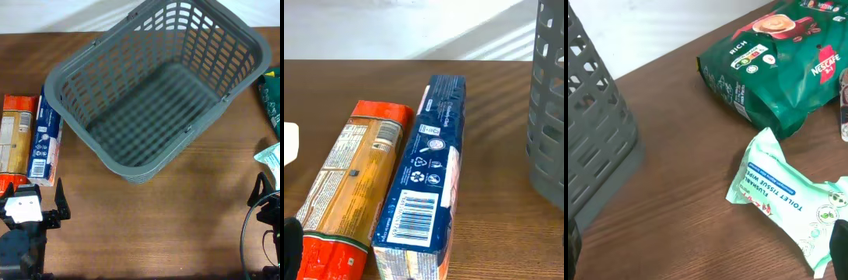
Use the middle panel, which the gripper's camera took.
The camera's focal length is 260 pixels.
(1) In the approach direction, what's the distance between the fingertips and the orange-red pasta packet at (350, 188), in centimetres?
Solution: 14.6cm or so.
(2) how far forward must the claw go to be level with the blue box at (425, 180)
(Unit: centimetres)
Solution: Looks like 11.2cm.
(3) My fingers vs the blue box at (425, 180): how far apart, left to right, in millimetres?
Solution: I'd say 14mm to the left.
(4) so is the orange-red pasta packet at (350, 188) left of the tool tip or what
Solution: yep
